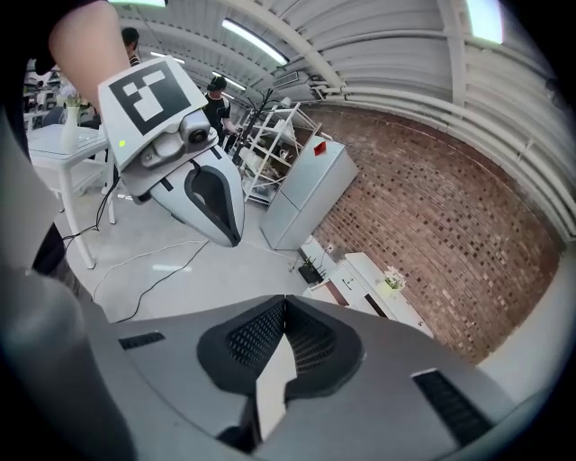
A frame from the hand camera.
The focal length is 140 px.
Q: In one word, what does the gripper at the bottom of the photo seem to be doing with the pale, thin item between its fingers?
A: Holding
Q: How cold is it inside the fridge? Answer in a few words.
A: Can't tell from the photo
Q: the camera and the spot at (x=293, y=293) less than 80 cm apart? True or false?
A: false
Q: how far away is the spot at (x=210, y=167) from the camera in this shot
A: Close to 13 cm.
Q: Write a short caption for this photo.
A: Two grippers in a brick-walled workspace
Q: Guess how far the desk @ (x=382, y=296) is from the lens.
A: 82 cm, roughly.
